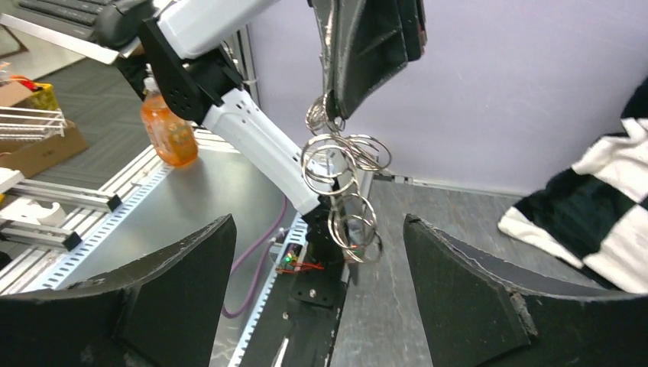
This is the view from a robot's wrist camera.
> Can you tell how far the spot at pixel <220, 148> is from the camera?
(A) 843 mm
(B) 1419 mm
A
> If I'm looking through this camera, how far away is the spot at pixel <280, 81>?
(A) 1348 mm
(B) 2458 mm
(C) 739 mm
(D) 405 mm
C
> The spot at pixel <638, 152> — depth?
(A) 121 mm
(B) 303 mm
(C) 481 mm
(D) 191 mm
C
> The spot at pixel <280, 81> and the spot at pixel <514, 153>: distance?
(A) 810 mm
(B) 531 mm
B
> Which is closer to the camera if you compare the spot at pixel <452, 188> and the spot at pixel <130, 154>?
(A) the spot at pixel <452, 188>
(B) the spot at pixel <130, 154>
A
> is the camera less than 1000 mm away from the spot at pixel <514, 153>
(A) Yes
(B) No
A
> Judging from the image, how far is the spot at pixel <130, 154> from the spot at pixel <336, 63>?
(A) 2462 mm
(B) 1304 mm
A
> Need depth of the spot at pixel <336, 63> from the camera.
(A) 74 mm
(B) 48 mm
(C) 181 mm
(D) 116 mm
C
